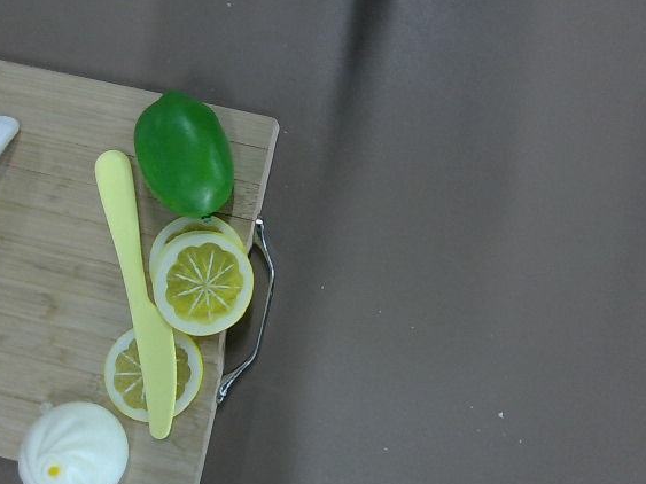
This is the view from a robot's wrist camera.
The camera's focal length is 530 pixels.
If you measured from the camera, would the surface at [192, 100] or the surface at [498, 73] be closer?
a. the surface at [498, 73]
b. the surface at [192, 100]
b
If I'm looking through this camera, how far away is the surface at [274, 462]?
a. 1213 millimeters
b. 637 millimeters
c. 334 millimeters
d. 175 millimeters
c
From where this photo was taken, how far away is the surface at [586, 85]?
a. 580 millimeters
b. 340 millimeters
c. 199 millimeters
b
